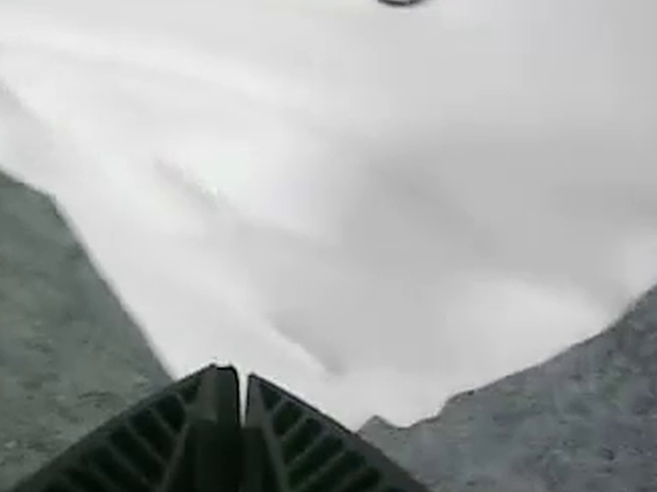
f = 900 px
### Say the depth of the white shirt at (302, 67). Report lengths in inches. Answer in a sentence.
The picture puts the white shirt at (302, 67) at a depth of 5.8 inches.

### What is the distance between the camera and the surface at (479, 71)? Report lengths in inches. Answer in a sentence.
The surface at (479, 71) appears at a camera distance of 5.7 inches.

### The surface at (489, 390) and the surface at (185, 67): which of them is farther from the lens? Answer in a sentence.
Checking the surface at (489, 390) against the surface at (185, 67), the farther from the camera turns out to be the surface at (489, 390).

